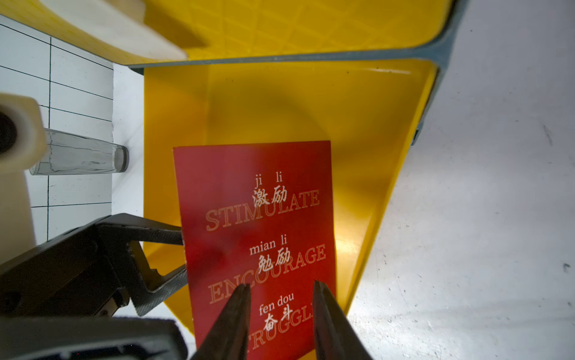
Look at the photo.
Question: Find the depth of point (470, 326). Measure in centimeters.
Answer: It's roughly 15.9 cm from the lens.

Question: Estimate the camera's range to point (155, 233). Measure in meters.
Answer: Somewhere near 0.135 m.

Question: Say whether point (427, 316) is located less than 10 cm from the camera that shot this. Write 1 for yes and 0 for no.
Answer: 0

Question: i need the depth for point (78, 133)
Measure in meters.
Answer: Roughly 0.526 m.

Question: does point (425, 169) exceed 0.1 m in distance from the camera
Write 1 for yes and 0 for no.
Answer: 1

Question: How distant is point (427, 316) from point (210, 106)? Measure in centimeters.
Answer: 27.2 cm or so.

